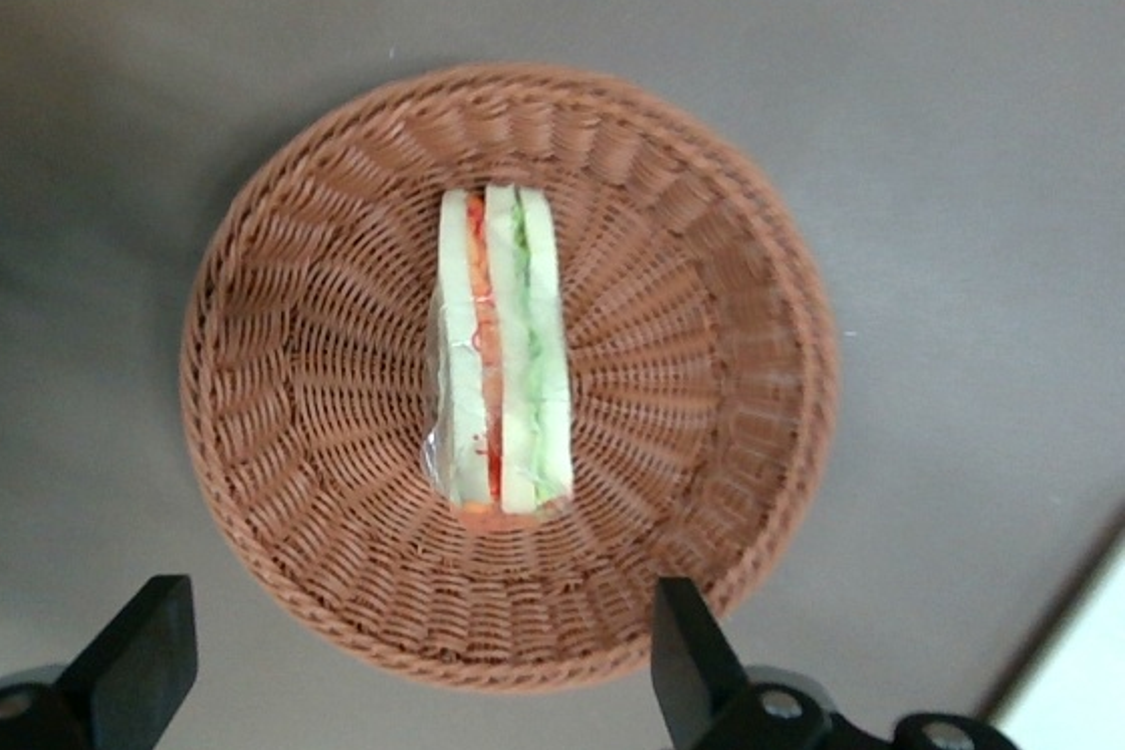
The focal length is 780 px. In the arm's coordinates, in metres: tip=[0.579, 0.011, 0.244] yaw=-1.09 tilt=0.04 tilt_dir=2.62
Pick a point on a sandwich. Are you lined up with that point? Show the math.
Sandwich: at (501, 350)
Going straight down, the gripper lands at: (463, 413)
Error right in the picture ≈ 0.014 m
Error up in the picture ≈ 0.020 m
Picture right, in the arm's axes = (cos(yaw), sin(yaw)) = (cos(-1.09), sin(-1.09)) = (0.462, -0.887)
Picture up, in the arm's axes = (-sin(yaw), cos(yaw)) = (0.887, 0.462)
Move = error right × picture right + error up × picture up = 0.014 × (0.462, -0.887) + 0.020 × (0.887, 0.462) = (0.024, -0.003) m
New position = tip + move = (0.579, 0.011) + (0.024, -0.003) = (0.603, 0.008) m
Distance to move = √(0.024² + (-0.003)²) = 0.024 m
Lined up (within 0.02 m)? 0.024 ≥ 0.02, so no
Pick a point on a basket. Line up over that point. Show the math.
Basket: at (272, 451)
Going straight down, the gripper lands at: (463, 413)
Error right in the picture ≈ -0.101 m
Error up in the picture ≈ -0.045 m
Picture right, in the arm's axes = (cos(yaw), sin(yaw)) = (cos(-1.09), sin(-1.09)) = (0.462, -0.887)
Picture up, in the arm's axes = (-sin(yaw), cos(yaw)) = (0.887, 0.462)
Move = error right × picture right + error up × picture up = -0.101 × (0.462, -0.887) + (-0.045) × (0.887, 0.462) = (-0.087, 0.069) m
New position = tip + move = (0.579, 0.011) + (-0.087, 0.069) = (0.492, 0.080) m
Distance to move = √((-0.087)² + 0.069²) = 0.111 m
Lined up before the move (within 0.02 m)? 0.111 ≥ 0.02, so no
